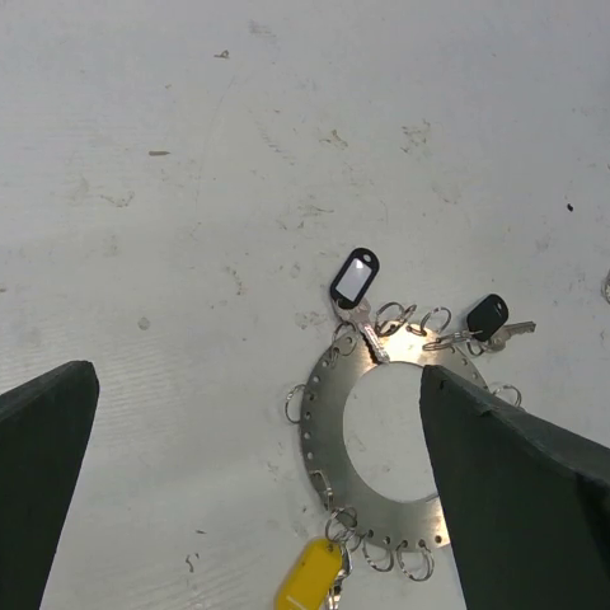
Which way, right or left, should you tell someone standing behind the camera and facing the same way to turn so the plain silver key at (512, 329) is straight ahead?

right

If a tracker's offset is estimated x minus true x (rightward positive), and it put the estimate on the plain silver key at (512, 329) when the truth was the yellow key at (299, 585), is the offset negative or positive?

positive

